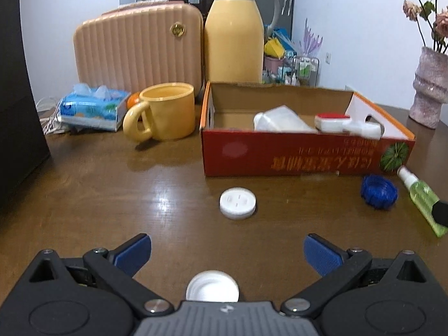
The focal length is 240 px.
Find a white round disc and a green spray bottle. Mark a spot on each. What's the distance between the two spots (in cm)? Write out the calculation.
White round disc: pixel (237, 202), depth: about 26.5 cm
Green spray bottle: pixel (423, 200), depth: about 24.9 cm
Gap in the image plane: about 25.8 cm
Depth gap = 26.5 - 24.9 = 1.6 cm
Total distance = sqrt(gap in the image plane^2 + depth gap^2) = sqrt(25.8^2 + 1.6^2) = 25.8 cm
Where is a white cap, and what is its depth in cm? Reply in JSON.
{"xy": [212, 286], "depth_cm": 17.8}
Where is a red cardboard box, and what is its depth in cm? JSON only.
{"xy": [293, 158], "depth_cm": 29.9}
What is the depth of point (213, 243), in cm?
23.2
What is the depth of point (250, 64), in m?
0.49
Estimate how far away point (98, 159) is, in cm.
35.4
